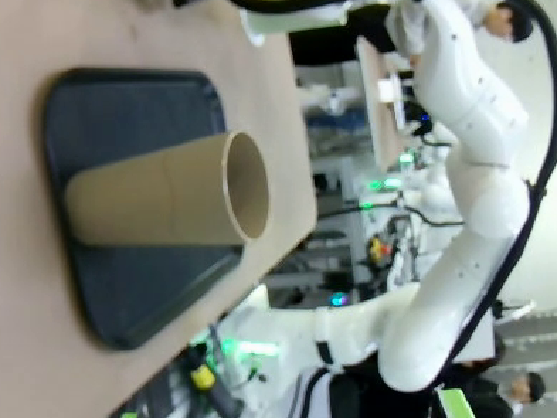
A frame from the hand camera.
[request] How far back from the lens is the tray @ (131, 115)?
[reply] approx. 20.2 inches
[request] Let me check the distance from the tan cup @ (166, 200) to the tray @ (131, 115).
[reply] approx. 7.5 inches
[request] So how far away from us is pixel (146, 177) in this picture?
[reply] approx. 14.6 inches
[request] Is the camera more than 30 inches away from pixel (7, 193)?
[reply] no
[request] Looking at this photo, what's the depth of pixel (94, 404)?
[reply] approx. 16.3 inches
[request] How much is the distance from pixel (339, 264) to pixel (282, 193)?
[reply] approx. 67.0 inches
